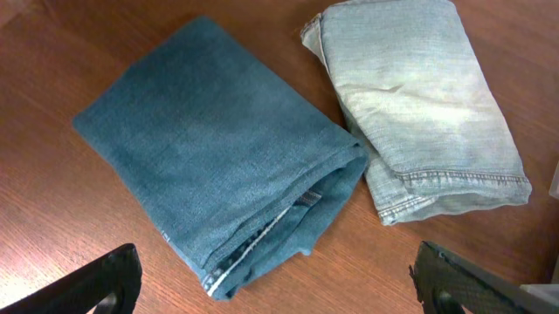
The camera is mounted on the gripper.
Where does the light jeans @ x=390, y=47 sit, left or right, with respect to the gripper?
right
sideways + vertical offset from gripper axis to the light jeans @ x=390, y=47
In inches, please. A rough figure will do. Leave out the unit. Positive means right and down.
(5, -2)
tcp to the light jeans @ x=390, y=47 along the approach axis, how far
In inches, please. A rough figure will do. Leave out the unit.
10
